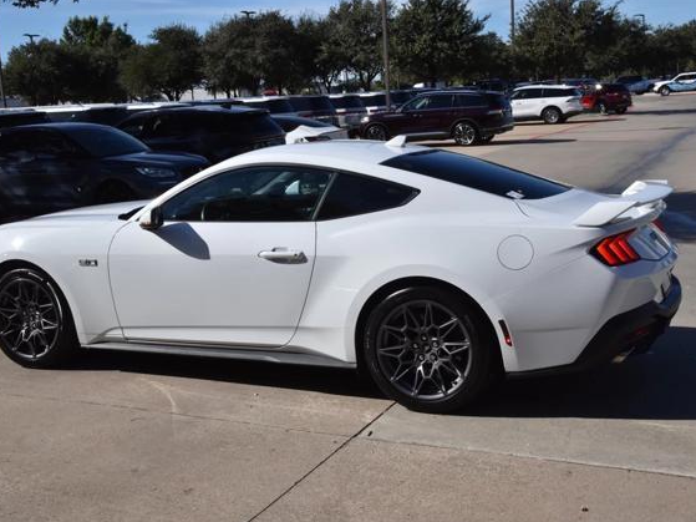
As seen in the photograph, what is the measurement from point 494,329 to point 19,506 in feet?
8.15

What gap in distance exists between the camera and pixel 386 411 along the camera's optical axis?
4893 millimetres

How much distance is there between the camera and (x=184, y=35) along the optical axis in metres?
50.4

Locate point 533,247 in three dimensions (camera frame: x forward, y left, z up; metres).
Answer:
(4.42, -0.96, 0.07)

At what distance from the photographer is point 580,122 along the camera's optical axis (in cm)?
3600

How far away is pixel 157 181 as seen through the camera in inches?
465

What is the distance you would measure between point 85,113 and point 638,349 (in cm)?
1989

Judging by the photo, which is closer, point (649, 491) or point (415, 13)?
point (649, 491)

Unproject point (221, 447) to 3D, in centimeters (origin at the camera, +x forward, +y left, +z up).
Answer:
(444, 67, -98)

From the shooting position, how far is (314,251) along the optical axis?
15.9 feet

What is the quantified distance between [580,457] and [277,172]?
2.37 m

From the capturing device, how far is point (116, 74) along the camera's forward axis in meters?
49.2

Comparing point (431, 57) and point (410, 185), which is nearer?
point (410, 185)

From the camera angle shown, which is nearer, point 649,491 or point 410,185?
point 649,491

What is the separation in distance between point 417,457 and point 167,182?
8.39 meters

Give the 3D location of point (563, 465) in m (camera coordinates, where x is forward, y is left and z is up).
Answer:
(4.10, -1.03, -0.98)

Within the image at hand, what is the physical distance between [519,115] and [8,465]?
112 ft

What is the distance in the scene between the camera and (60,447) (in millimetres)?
4500

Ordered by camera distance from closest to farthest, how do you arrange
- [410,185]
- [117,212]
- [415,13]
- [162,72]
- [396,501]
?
1. [396,501]
2. [410,185]
3. [117,212]
4. [415,13]
5. [162,72]

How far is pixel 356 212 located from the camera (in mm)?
4869

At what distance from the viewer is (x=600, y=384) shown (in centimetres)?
522

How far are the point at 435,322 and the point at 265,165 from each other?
4.74ft

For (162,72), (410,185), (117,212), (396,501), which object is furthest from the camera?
(162,72)
